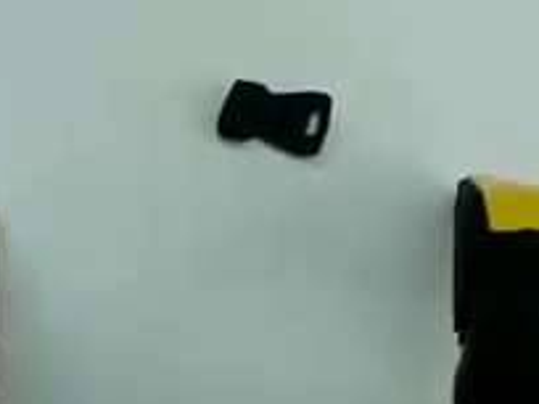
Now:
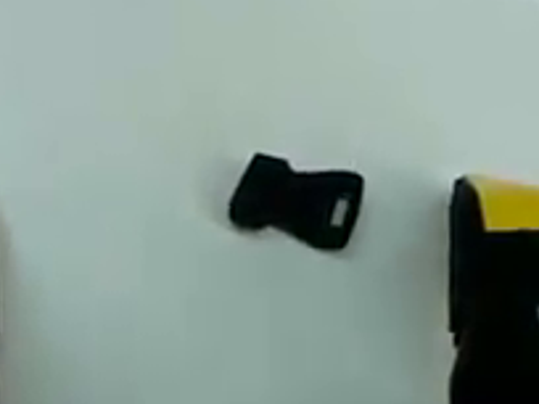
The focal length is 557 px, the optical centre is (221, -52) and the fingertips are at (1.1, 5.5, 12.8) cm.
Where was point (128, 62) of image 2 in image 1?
[103, 26]
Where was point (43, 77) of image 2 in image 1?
[25, 45]
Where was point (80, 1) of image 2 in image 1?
out of view
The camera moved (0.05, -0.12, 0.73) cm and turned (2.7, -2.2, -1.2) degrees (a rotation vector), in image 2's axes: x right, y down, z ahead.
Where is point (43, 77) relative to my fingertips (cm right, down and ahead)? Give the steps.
Match in image 1: (25, 45)
Lens distortion: too large to triangulate
Depth ≈ 16.7 cm
Right of the camera ≈ -5.6 cm
Down from the camera ≈ 4.1 cm
Offset = (right, down, depth) - fingertips = (-5.6, 4.1, 16.7) - (1.1, 5.5, 12.8) = (-6.7, -1.4, 3.9) cm
Between the fingers? no
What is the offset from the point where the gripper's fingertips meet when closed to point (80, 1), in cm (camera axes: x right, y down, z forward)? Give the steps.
Match in image 1: out of view, so can't triangulate
Depth ≈ 21.5 cm
Right of the camera ≈ -5.6 cm
Down from the camera ≈ 2.1 cm
Offset = (right, down, depth) - fingertips = (-5.6, 2.1, 21.5) - (1.1, 5.5, 12.8) = (-6.7, -3.4, 8.7) cm
Between the fingers? no
